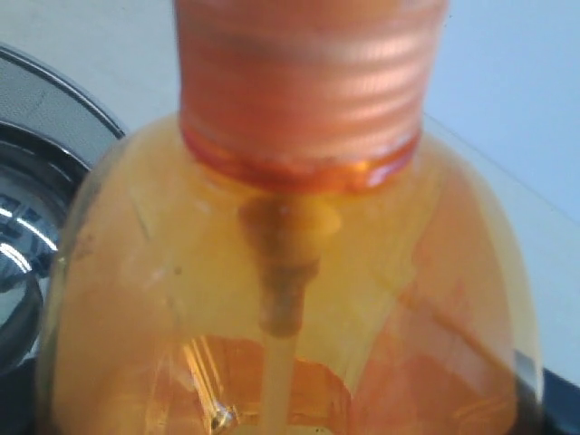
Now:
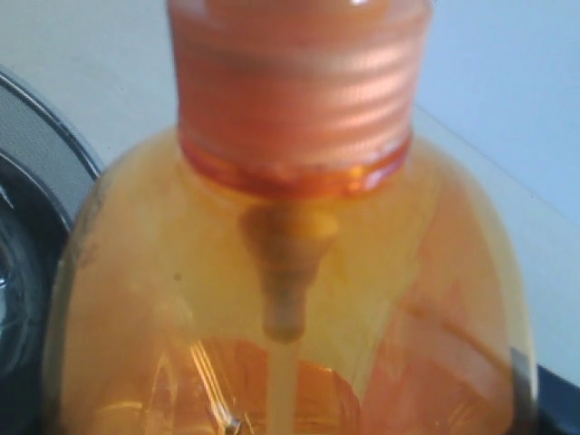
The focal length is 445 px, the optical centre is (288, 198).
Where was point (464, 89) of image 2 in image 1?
[473, 100]
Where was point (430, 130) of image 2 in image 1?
[440, 141]
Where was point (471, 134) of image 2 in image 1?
[482, 144]
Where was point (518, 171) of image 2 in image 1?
[531, 181]
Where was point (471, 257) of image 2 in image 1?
[481, 263]
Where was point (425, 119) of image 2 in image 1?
[436, 129]
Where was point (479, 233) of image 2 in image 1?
[490, 239]
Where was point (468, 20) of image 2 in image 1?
[475, 33]
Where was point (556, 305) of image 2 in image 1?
[570, 313]
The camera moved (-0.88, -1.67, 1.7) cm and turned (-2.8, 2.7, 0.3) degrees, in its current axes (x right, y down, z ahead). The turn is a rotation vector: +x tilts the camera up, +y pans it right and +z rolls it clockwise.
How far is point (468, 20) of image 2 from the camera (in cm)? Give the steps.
In image 1: (475, 33)
Lens distortion: small
Without the rotation = (475, 33) rotated by (2.8, -2.7, -0.3) degrees = (453, 10)
Shift in x = 453 - 468 = -15 px
Pixels from centre = 453 - 288 = 165 px
Depth = (focal length * move right - pixels from centre * move ahead) / shift = (445 * (-0.88) - 165 * 1.7) / (-15) = (-391.6 - 280.5) / (-15) = -672.1 / (-15) = 44.8 cm
